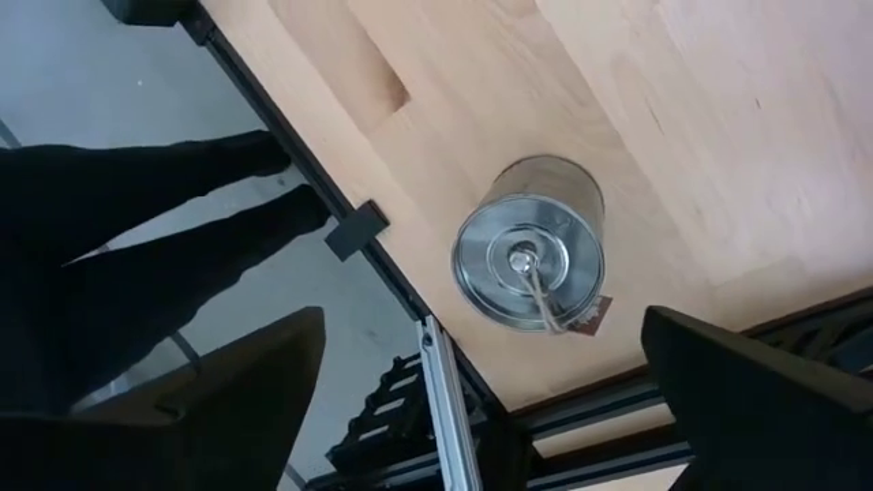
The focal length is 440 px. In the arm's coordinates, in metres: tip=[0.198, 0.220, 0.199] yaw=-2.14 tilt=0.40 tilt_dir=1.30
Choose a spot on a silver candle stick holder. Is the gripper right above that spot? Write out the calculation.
Silver candle stick holder: at (529, 259)
Going straight down, the gripper lands at: (576, 144)
Gap right in the image ~ -0.006 m
Gap up in the image ~ -0.035 m
Image right, in the arm's axes = (cos(yaw), sin(yaw)) = (cos(-2.14), sin(-2.14)) = (-0.539, -0.842)
Image up, in the arm's axes = (-sin(yaw), cos(yaw)) = (0.842, -0.539)
Move = gap right * image right + gap up * image up = -0.006 * (-0.539, -0.842) + (-0.035) * (0.842, -0.539) = (-0.026, 0.024) m
Goal = tip + move = (0.198, 0.220) + (-0.026, 0.024) = (0.172, 0.244) m
Distance to move = sqrt((-0.026)**2 + 0.024**2) = 0.035 m
Lined up (within 0.02 m)? 0.035 >= 0.02, so no
